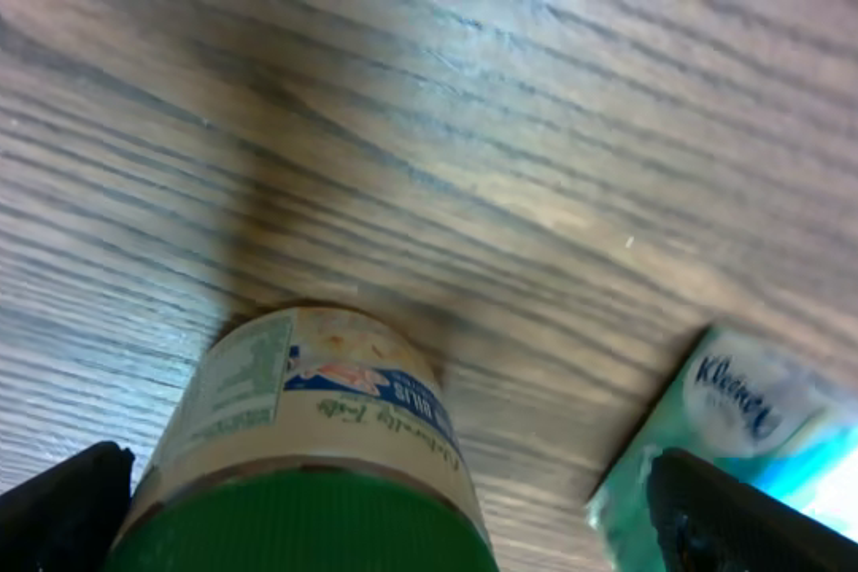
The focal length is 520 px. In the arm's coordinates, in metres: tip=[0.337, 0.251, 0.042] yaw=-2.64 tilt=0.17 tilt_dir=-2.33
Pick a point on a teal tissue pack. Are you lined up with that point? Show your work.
Teal tissue pack: at (758, 429)
Spot straight below the gripper: (376, 351)
Gap right in the image ≈ 0.085 m
Gap up in the image ≈ -0.008 m
Image right, in the arm's axes = (cos(yaw), sin(yaw)) = (cos(-2.64), sin(-2.64)) = (-0.877, -0.481)
Image up, in the arm's axes = (-sin(yaw), cos(yaw)) = (0.481, -0.877)
Move = gap right · image right + gap up · image up = 0.085 · (-0.877, -0.481) + (-0.008) · (0.481, -0.877) = (-0.078, -0.034) m
New position = tip + move = (0.337, 0.251) + (-0.078, -0.034) = (0.259, 0.217) m
Distance to move = √((-0.078)² + (-0.034)²) = 0.085 m
Lined up (within 0.02 m)? 0.085 ≥ 0.02, so no
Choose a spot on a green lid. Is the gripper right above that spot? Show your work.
Green lid: at (307, 525)
Spot straight below the gripper: (376, 351)
Gap right in the image ≈ -0.016 m
Gap up in the image ≈ 0.014 m, after correcting for the viewing angle (in raw pixels, the point is below the landing spot)
Image right, in the arm's axes = (cos(yaw), sin(yaw)) = (cos(-2.64), sin(-2.64)) = (-0.877, -0.481)
Image up, in the arm's axes = (-sin(yaw), cos(yaw)) = (0.481, -0.877)
Move = gap right · image right + gap up · image up = -0.016 · (-0.877, -0.481) + 0.014 · (0.481, -0.877) = (0.021, -0.005) m
New position = tip + move = (0.337, 0.251) + (0.021, -0.005) = (0.358, 0.246) m
Distance to move = √(0.021² + (-0.005)²) = 0.022 m
Lined up (within 0.02 m)? 0.022 ≥ 0.02, so no
